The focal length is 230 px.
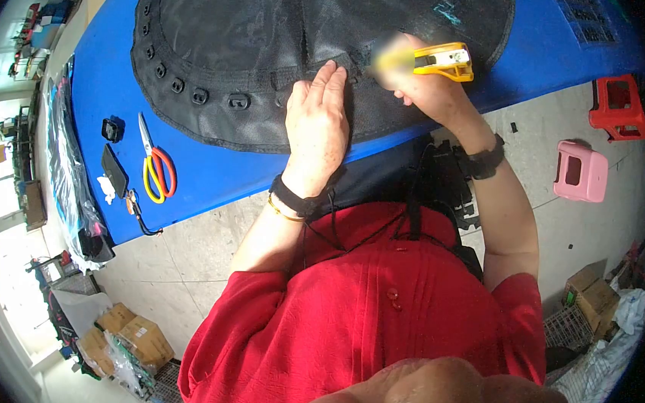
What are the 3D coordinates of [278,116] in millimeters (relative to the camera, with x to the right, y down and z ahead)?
(-62, -122, 314)

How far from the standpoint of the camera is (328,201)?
1.368 feet

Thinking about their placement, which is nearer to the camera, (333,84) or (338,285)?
(338,285)

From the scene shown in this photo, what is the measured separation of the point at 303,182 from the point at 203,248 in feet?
4.509

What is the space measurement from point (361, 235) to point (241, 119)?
0.267 meters

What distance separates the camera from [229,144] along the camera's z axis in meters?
0.354

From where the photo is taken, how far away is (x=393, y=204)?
394 mm

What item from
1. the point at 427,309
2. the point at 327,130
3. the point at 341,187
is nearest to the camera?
the point at 427,309

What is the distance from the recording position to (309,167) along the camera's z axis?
0.951 ft

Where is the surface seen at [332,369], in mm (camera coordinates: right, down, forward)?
(11, 145, 163)

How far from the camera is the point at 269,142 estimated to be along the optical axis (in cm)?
33.0

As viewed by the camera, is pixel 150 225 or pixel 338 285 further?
pixel 150 225

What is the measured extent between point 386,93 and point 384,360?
0.313 m

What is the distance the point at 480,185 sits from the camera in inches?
10.23

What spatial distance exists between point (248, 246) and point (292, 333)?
0.182 meters

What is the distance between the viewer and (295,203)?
0.312 meters

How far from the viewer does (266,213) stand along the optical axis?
32.9 centimetres

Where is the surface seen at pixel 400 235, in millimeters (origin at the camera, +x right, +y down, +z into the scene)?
(125, 55, 359)

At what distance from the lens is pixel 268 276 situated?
328 mm

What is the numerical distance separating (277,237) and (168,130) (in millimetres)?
314

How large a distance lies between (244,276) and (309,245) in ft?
0.400

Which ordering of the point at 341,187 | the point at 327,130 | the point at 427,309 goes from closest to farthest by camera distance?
1. the point at 427,309
2. the point at 327,130
3. the point at 341,187
